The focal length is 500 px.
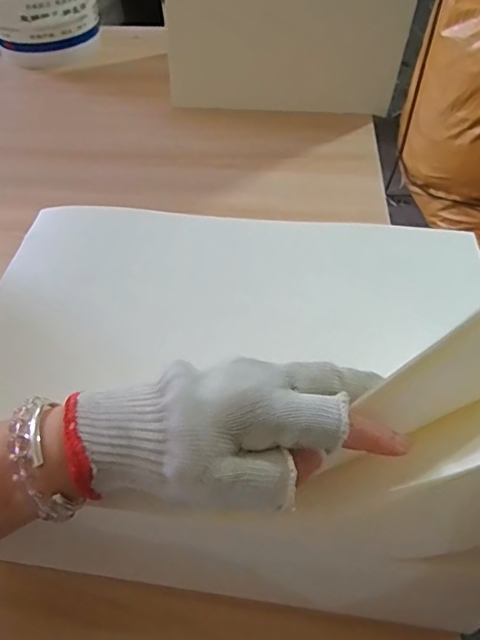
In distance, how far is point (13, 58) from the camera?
3.263 feet

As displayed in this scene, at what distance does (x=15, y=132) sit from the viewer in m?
0.829

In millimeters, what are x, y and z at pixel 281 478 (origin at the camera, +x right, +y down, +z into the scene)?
(18, 72, 228)

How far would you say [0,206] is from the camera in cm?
73.7

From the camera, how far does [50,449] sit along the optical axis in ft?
0.771

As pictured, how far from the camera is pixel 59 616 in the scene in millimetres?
388

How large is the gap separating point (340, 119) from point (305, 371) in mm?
705

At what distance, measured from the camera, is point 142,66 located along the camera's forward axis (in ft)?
3.542

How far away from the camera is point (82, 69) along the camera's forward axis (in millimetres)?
1010

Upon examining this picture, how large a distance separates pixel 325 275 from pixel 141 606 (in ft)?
1.018

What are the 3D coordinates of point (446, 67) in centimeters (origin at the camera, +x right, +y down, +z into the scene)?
(58.7, -72.2, 151.8)

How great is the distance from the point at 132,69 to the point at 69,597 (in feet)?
3.322

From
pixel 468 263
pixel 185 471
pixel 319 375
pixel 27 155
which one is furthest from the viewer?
pixel 27 155

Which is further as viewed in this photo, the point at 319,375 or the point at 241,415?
the point at 319,375

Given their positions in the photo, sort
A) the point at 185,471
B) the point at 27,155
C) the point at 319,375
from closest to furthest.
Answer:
the point at 185,471, the point at 319,375, the point at 27,155

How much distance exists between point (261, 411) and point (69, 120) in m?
0.791

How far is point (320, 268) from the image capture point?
1.401 ft

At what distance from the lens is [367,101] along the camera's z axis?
84.7 centimetres

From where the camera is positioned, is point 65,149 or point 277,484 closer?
point 277,484

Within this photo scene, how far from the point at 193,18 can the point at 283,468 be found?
776 millimetres

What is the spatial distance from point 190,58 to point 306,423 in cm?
76.6

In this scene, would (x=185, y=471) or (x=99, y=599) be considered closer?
(x=185, y=471)

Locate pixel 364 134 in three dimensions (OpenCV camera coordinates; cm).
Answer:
(19.4, -29.3, 82.7)
